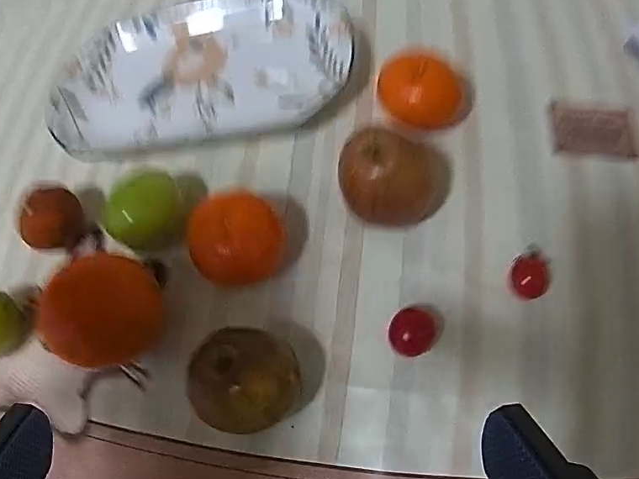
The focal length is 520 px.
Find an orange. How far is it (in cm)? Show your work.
Position in the image: (235, 233)
Opposite edges: (187, 244), (284, 232)
Size in pixels = sqrt((284 - 187)^2 + (244 - 232)^2) = 98 px
Physical size: about 6.0 cm
Depth = focal length * physical size / size in pixels = 520 * 6.0 / 98 = 31.8 cm
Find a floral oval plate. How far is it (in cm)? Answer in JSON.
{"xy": [258, 59], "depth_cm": 41.9}
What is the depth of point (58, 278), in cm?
31.6
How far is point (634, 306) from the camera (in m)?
0.276
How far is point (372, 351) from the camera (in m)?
0.313
